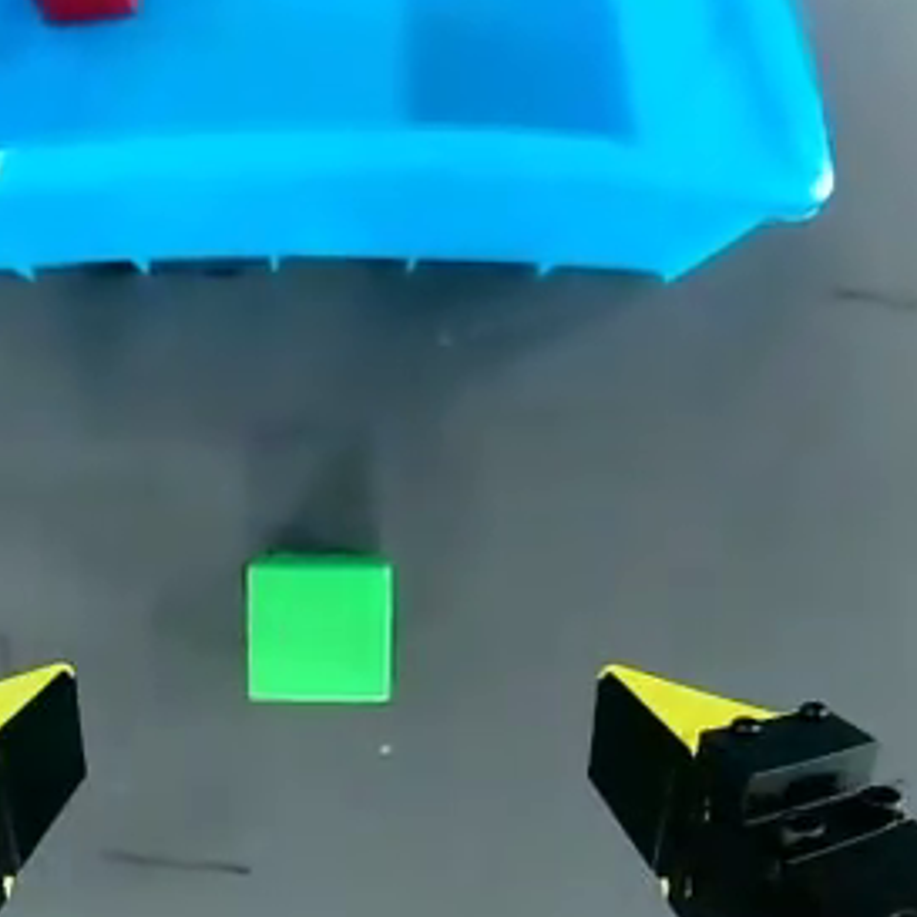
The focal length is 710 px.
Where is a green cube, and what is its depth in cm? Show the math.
Position in the image: (320, 609)
Edges: (250, 628), (391, 628)
Span in pixels = 391 - 250 = 141 px
Real span ≈ 2.9 cm
Distance = focal length * real span / span in pixels = 710 * 2.9 / 141 = 14.6 cm
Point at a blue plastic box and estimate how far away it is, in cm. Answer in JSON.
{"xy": [471, 11], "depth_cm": 18.4}
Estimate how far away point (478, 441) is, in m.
0.175
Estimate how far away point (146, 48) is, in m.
0.182
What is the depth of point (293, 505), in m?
0.173
